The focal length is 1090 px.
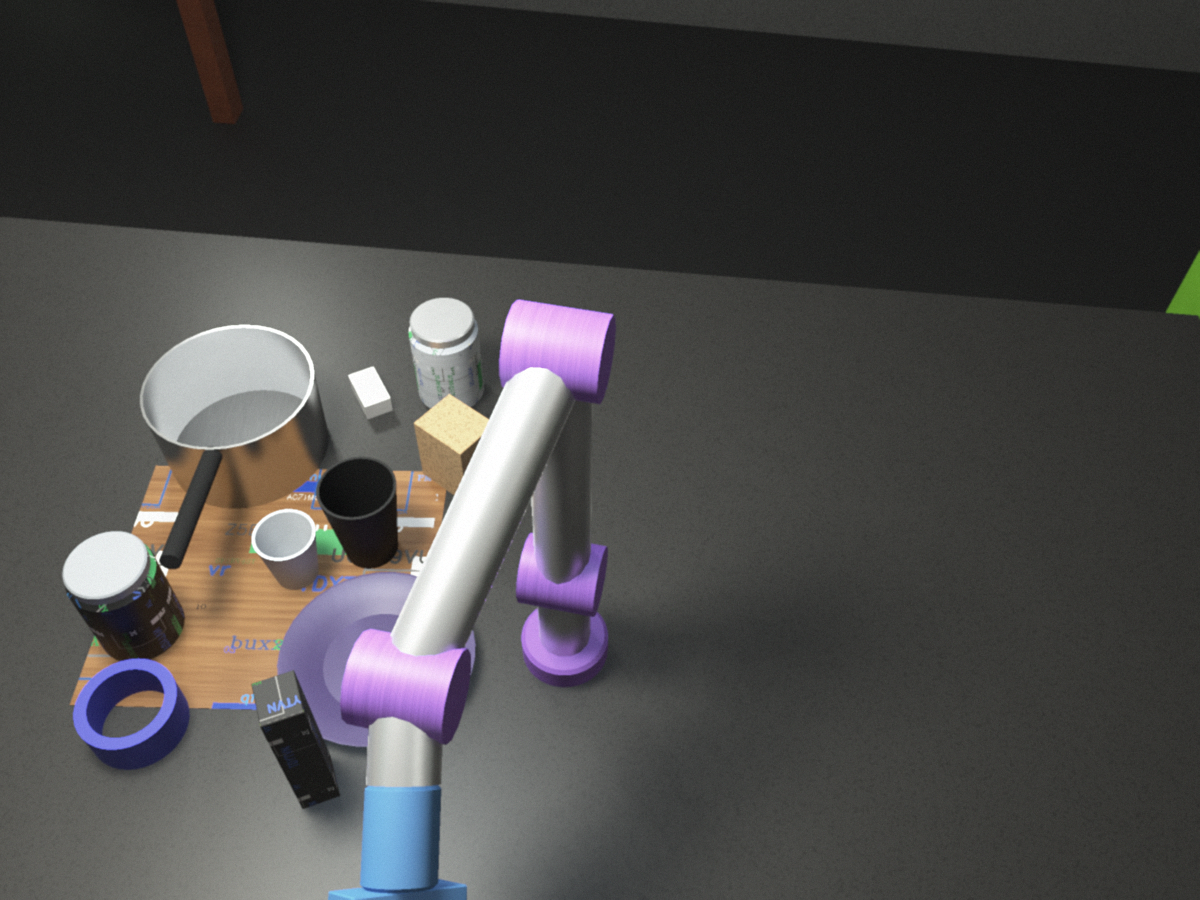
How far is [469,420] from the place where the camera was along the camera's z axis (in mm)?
1283

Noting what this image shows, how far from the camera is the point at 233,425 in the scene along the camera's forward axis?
1.398 m

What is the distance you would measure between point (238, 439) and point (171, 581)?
0.697 ft

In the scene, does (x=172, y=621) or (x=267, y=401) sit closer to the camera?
(x=172, y=621)

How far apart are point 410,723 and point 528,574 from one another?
28.9 centimetres

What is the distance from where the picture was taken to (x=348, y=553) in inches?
49.07

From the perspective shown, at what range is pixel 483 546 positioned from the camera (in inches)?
31.77

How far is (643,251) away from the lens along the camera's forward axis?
278.1cm

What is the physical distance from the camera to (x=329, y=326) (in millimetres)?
1522

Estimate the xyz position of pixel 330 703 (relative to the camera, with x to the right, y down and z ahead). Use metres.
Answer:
(-0.283, 0.266, 1.149)

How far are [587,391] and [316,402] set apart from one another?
0.585m

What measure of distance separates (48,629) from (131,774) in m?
0.216

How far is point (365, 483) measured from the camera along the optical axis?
1.250 m

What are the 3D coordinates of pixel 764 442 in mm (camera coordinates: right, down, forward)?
(209, -10, 1393)

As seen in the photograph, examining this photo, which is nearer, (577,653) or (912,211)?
(577,653)

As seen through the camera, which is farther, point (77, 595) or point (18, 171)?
point (18, 171)

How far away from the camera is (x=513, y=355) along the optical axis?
0.829m
